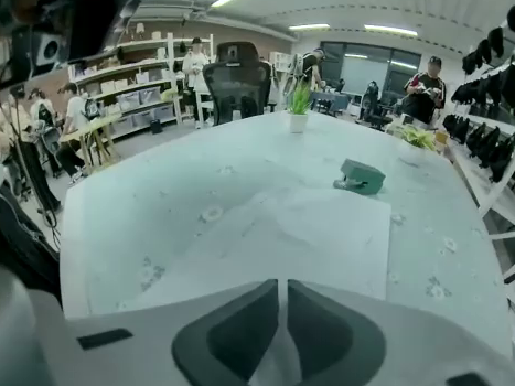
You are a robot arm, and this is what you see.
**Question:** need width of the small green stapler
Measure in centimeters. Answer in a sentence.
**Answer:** It measures about 3.7 centimeters.

